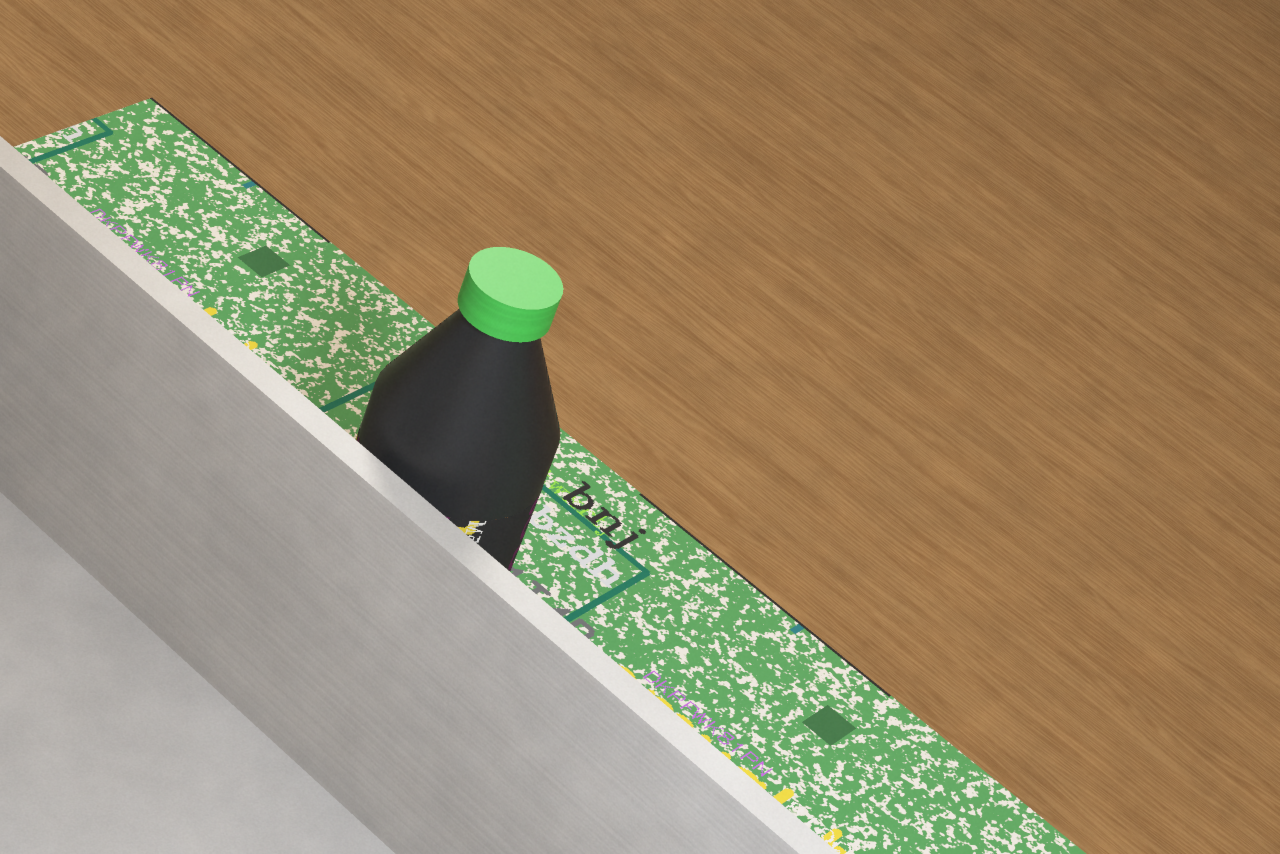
Operator: i need the depth for the spot at <461, 345>
Robot: 3.4 feet.
Operator: i need the depth for the spot at <677, 20>
Robot: 10.6 feet.
Operator: i need the depth for the spot at <1017, 20>
Robot: 11.3 feet.
